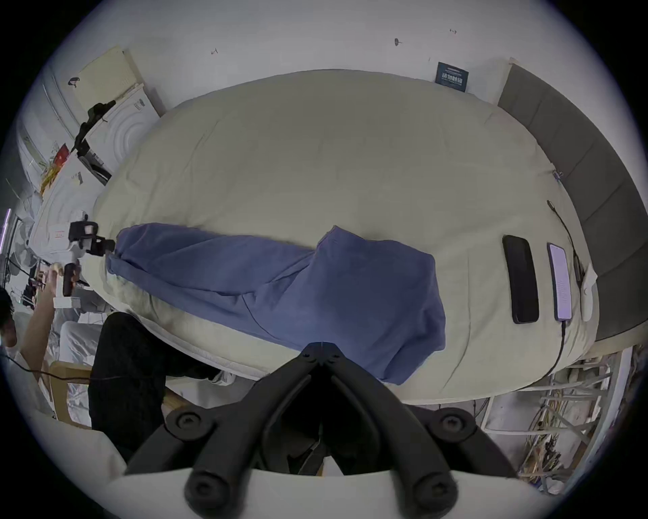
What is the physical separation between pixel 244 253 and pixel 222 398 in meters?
0.805

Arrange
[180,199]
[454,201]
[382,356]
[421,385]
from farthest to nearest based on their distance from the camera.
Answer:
[180,199]
[454,201]
[421,385]
[382,356]

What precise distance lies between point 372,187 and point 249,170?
0.768ft

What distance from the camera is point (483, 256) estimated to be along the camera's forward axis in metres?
0.230

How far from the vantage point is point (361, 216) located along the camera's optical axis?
270 millimetres

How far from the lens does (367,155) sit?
12.44 inches

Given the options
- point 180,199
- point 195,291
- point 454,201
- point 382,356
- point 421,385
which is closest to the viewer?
point 382,356

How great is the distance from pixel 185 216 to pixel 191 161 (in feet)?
0.643

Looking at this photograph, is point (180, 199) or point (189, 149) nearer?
point (180, 199)

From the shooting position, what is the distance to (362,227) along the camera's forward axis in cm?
26.3

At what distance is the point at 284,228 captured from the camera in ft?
0.900

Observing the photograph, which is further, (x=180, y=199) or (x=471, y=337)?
(x=180, y=199)

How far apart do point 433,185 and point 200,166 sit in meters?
0.501

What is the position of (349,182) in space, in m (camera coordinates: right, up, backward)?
(0.042, 0.125, -0.294)

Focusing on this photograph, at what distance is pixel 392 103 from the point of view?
0.403m

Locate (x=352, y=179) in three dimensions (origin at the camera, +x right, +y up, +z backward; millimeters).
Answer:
(47, 132, -296)

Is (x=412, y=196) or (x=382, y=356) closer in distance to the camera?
(x=382, y=356)

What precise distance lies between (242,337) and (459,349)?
0.291m

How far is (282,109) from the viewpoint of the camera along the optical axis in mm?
422

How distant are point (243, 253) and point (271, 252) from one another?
0.039 metres

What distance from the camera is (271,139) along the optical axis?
0.363 m

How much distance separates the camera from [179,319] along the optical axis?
24.6 centimetres

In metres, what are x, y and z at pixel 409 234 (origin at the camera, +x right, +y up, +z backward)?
(0.121, 0.036, -0.254)
